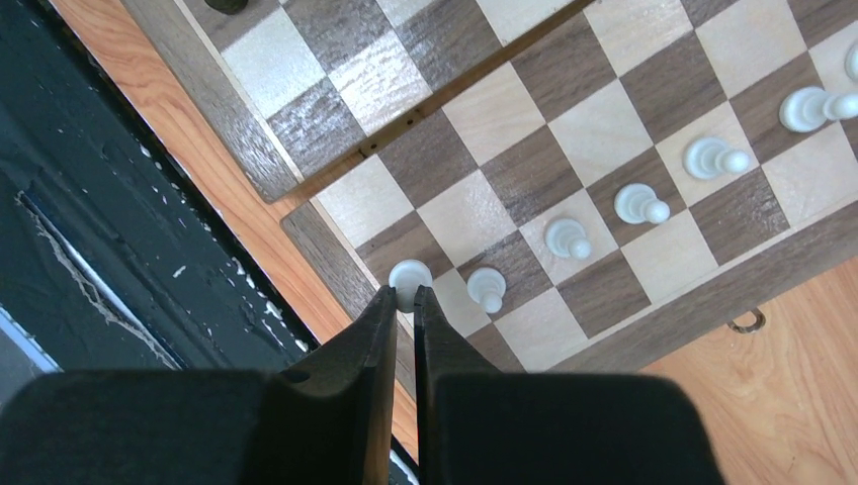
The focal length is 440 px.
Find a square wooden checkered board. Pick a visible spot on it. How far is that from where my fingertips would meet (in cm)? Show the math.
Where the fingertips would meet: at (407, 297), depth ≈ 14.9 cm
Square wooden checkered board: at (654, 75), depth ≈ 16.1 cm
Ahead = object depth − fingertip depth = 16.1 − 14.9 = 1.2 cm
Right of the fingertips ≈ 9.1 cm
Down from the fingertips ≈ -8.1 cm
Distance = √(ahead² + right² + down²) = √(1.2² + 9.1² + (-8.1)²) = 12.2 cm
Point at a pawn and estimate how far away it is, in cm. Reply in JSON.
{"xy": [638, 207], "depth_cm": 16.0}
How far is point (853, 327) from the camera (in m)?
0.207
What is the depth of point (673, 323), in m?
0.185
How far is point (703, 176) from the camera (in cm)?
16.4
